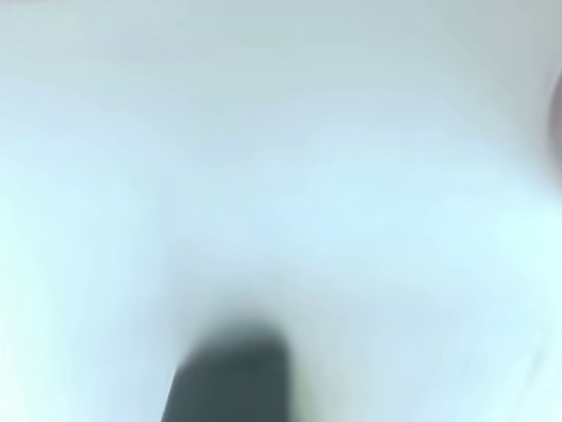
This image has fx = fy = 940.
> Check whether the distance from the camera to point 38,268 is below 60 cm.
yes
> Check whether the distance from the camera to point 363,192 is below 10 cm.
no
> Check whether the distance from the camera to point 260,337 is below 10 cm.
no
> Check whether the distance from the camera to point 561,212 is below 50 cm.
yes
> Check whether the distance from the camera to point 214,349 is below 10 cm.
no
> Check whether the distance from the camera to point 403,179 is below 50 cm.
yes
